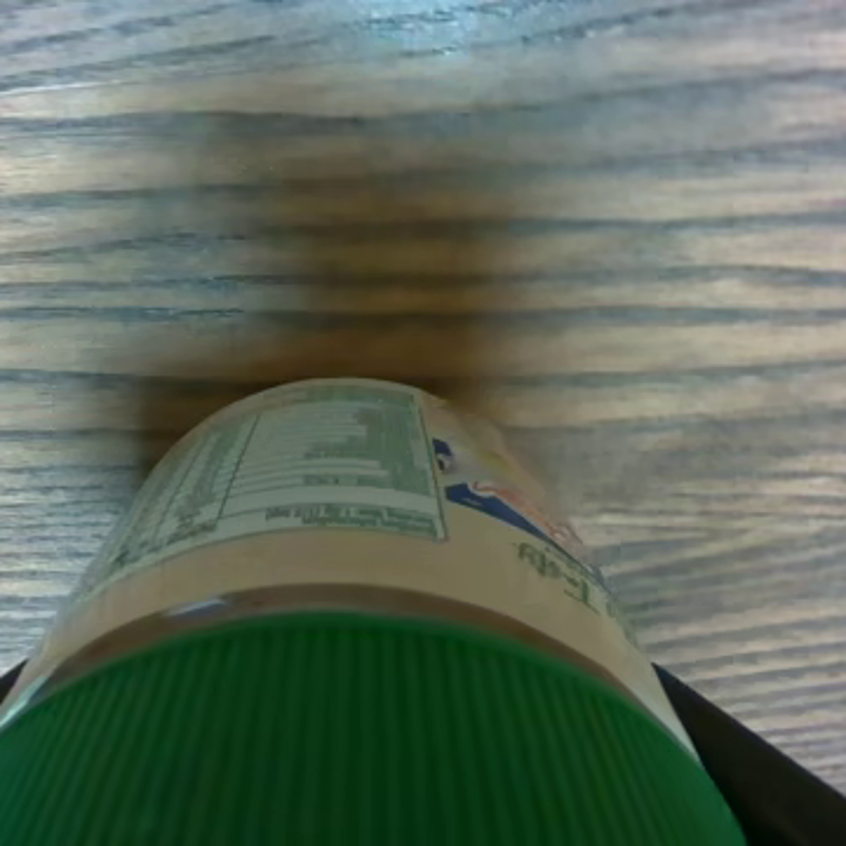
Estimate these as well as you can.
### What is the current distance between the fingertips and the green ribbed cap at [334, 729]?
about 43 mm

